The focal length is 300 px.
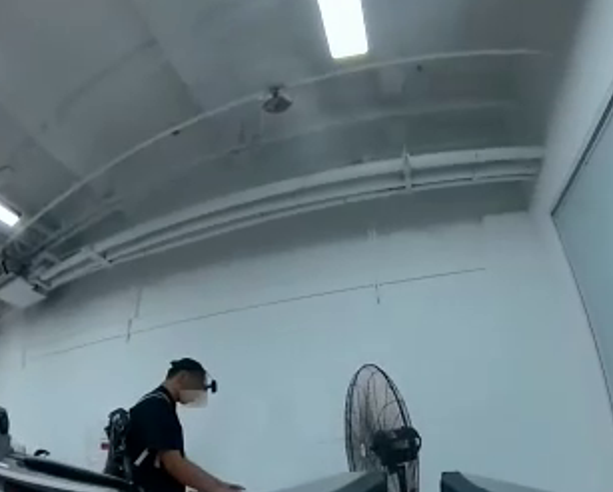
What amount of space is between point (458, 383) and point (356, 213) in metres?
1.81

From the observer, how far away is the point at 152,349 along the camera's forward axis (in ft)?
10.27

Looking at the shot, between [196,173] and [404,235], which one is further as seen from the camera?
[196,173]

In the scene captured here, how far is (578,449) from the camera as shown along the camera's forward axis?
1.06 meters

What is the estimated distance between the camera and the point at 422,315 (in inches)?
82.54

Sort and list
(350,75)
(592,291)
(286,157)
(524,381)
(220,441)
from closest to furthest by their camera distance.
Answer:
(592,291)
(524,381)
(220,441)
(350,75)
(286,157)

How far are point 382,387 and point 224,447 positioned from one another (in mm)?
1678

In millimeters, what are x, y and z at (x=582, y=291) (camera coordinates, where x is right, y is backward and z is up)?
(1760, -1416, -198)

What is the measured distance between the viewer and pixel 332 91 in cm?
272.2

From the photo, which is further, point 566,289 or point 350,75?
point 350,75

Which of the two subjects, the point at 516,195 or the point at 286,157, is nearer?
the point at 516,195

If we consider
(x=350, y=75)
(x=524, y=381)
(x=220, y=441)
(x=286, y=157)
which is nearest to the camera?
(x=524, y=381)

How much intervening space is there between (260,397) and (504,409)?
187.8 centimetres

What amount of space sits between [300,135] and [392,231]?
1236mm

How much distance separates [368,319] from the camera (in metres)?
2.27

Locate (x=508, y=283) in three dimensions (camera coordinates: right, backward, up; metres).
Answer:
(1.493, -1.924, -0.219)

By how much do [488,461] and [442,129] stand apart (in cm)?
289.5

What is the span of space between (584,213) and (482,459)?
1.75 metres

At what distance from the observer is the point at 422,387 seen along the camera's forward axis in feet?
5.91

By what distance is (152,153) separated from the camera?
11.178ft

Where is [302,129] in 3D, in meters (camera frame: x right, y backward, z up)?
(-0.067, -2.885, 1.066)

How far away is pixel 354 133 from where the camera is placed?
2948 millimetres

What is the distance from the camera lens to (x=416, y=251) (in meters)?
2.43
